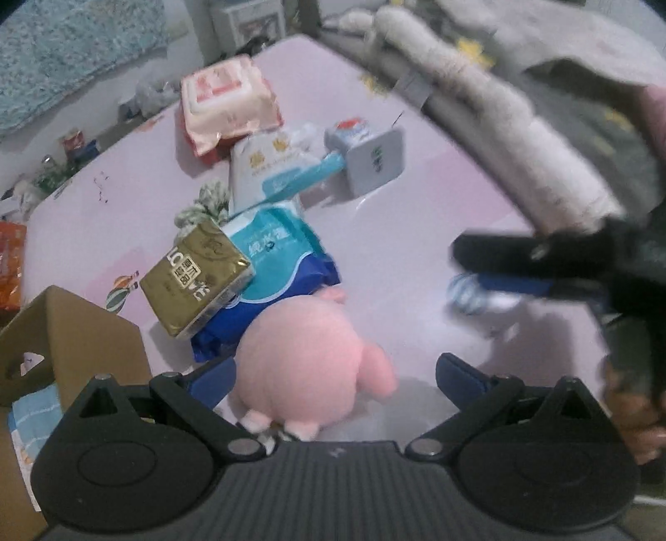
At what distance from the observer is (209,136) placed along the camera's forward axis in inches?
11.44

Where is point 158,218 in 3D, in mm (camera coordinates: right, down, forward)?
(-197, -72, 298)

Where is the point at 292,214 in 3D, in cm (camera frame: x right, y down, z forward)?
(-3.6, -5.6, 24.2)

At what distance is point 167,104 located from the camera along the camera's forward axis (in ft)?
3.516

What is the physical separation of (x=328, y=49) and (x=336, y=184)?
0.312 meters

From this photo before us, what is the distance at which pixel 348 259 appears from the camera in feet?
0.856

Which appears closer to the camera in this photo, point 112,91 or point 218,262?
point 218,262

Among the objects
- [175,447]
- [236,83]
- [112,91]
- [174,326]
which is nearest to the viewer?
[175,447]

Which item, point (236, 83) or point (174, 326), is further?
point (236, 83)

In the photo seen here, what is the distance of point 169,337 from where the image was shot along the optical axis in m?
0.247

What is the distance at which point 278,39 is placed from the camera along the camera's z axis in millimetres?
1064

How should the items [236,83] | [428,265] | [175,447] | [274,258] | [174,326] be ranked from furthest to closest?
[236,83]
[428,265]
[274,258]
[174,326]
[175,447]

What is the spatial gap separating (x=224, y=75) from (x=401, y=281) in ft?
1.093

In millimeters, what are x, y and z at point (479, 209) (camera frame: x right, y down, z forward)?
(138, -72, 273)

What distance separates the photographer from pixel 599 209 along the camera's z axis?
0.221 metres

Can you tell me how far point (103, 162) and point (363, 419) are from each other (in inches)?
19.87

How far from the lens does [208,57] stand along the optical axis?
45.67 inches

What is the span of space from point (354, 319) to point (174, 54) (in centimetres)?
160.1

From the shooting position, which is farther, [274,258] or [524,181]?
[524,181]

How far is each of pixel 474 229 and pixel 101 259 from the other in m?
0.403

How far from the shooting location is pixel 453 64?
274 millimetres

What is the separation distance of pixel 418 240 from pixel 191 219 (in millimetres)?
204

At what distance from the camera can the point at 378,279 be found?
0.253m
